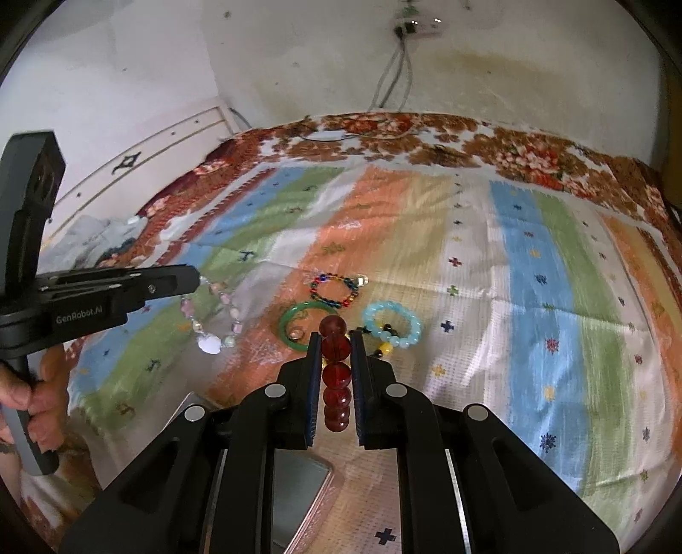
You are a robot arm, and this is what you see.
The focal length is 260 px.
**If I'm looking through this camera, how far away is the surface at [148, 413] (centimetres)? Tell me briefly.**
The surface at [148, 413] appears at a camera distance of 22.4 centimetres.

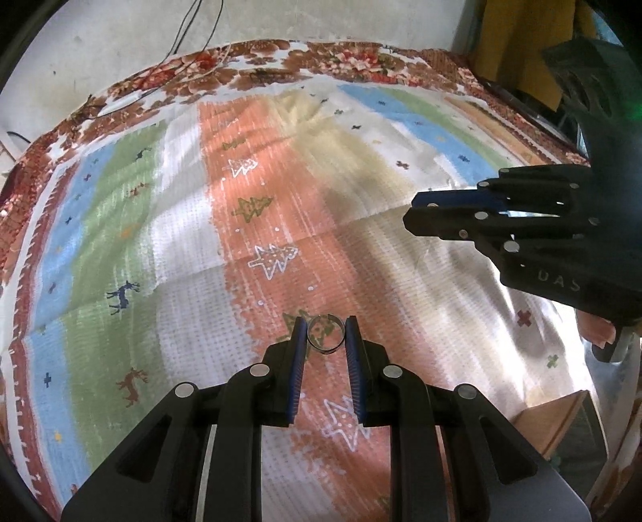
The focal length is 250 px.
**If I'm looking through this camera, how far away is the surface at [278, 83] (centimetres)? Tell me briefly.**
The surface at [278, 83] appears at a camera distance of 44.8 centimetres.

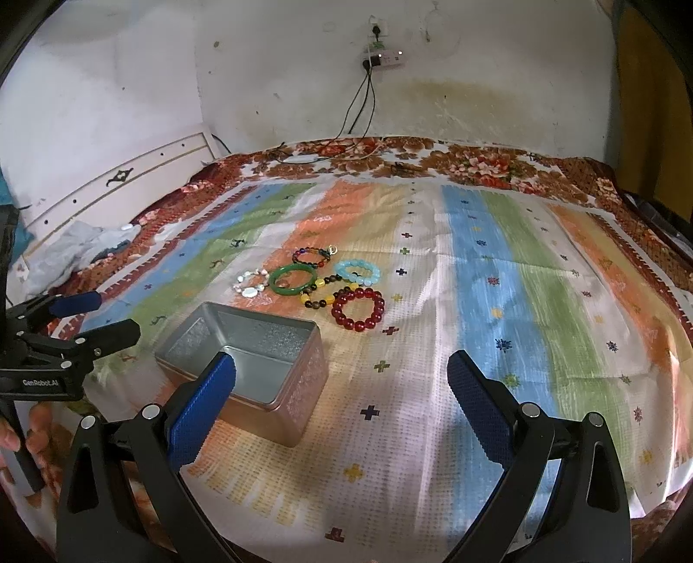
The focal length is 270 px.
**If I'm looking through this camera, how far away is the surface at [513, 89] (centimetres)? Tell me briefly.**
The surface at [513, 89] appears at a camera distance of 70.1 centimetres.

